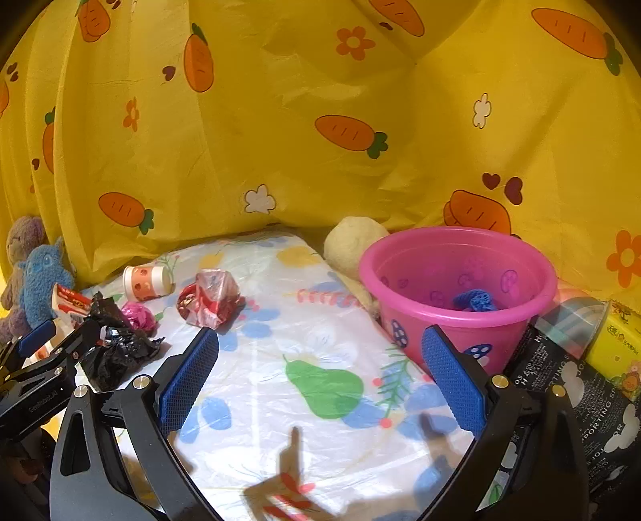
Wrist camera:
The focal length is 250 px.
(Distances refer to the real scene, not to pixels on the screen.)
point (361, 157) / point (213, 239) distance - 15.4 in
point (213, 239) distance to camera - 20.9 in
farther of point (361, 157) and point (437, 322) - point (361, 157)
point (178, 396) camera depth - 2.7 in
